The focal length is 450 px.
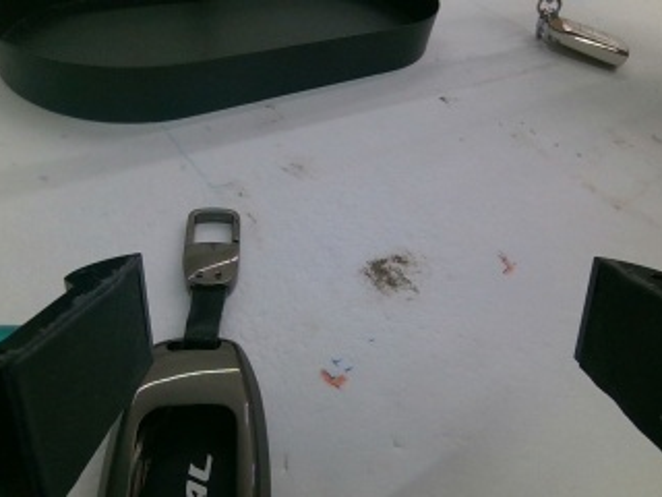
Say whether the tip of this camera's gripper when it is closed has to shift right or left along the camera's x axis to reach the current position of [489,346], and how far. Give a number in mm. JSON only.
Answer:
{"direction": "right", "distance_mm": 54}

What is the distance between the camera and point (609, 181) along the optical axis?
263 mm

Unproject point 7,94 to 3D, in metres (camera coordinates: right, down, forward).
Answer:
(-0.171, -0.081, 0.230)

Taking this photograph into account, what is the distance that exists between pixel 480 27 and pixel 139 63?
11.58 inches

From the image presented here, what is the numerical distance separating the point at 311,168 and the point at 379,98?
8.9 cm

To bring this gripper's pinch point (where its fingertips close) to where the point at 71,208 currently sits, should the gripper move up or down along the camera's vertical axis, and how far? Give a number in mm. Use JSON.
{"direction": "up", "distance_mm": 24}

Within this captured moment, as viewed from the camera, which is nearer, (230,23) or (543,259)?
(543,259)

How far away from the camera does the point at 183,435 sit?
121 mm

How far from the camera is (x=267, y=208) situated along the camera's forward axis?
0.669 ft

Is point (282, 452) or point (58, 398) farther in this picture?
point (282, 452)

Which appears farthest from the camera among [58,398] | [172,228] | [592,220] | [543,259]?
[592,220]

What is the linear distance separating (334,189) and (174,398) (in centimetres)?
12.8

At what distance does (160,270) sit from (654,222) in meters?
0.251

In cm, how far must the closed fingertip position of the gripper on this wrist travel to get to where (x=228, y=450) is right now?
5.9

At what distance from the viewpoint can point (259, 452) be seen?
12.0 centimetres

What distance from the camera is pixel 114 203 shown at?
7.52 inches

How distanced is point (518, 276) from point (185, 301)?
142 millimetres

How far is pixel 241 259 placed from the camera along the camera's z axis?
0.182 meters

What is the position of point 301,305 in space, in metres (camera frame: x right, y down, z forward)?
(-0.012, 0.022, 0.172)

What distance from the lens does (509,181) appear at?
0.813 feet

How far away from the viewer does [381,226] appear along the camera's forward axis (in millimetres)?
207

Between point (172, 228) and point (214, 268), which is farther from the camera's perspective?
point (172, 228)

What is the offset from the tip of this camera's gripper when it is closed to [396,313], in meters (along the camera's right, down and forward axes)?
(0.019, 0.018, 0.063)

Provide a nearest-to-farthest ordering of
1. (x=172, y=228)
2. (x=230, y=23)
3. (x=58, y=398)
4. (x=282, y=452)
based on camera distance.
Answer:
(x=58, y=398), (x=282, y=452), (x=172, y=228), (x=230, y=23)

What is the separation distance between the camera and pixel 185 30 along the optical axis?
0.989 feet

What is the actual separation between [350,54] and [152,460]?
245 millimetres

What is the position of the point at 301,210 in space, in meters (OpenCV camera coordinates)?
(-0.014, -0.018, 0.207)
